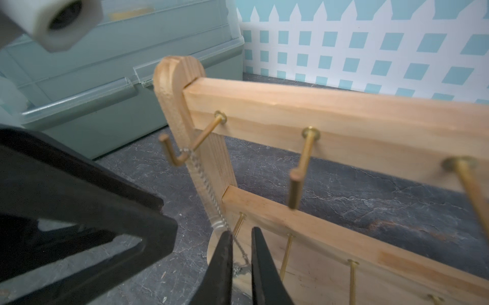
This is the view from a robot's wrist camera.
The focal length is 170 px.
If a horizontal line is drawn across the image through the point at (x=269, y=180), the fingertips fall below it.
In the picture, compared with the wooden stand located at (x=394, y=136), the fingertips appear lower.
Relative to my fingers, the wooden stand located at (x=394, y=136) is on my right.
